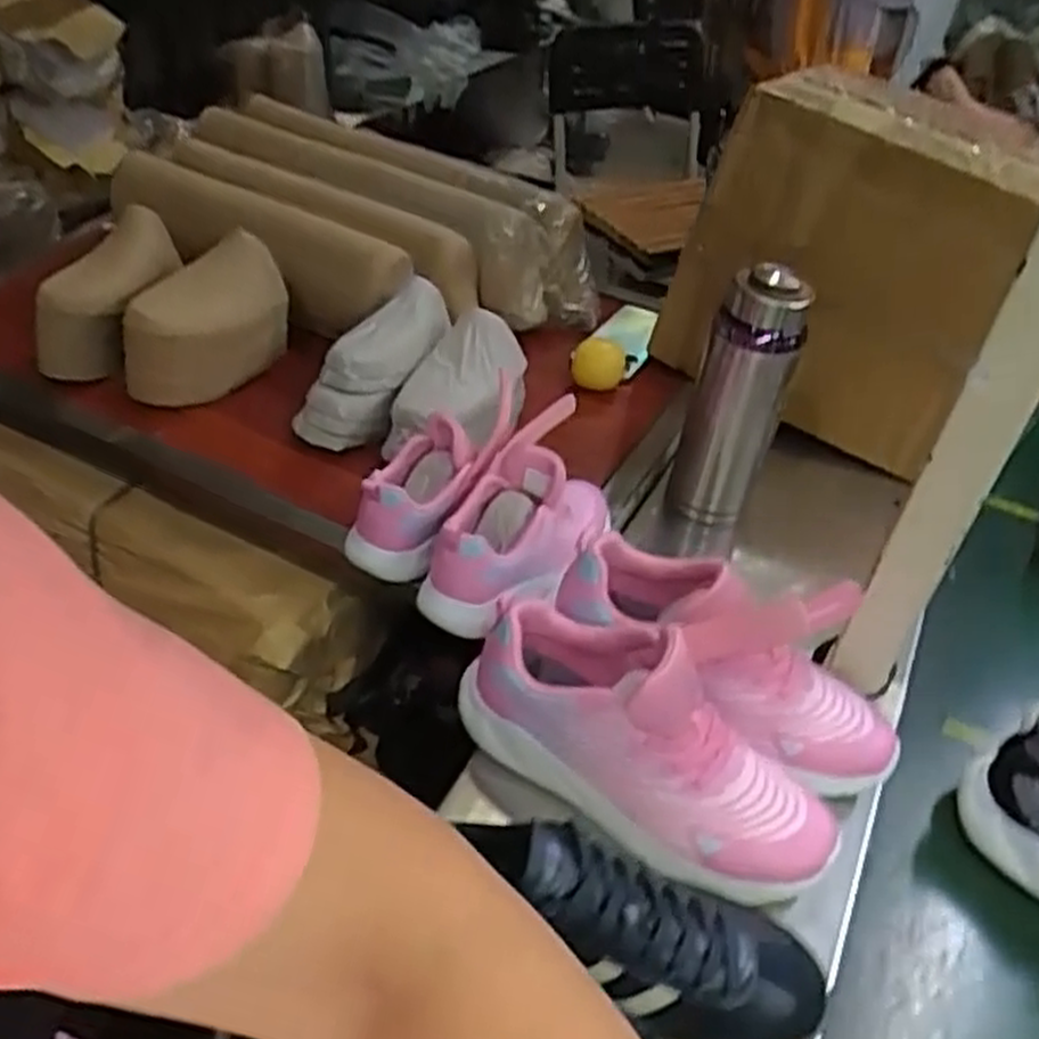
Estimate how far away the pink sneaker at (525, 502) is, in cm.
68.9
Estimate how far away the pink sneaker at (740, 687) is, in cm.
62.9
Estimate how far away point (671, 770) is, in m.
0.55
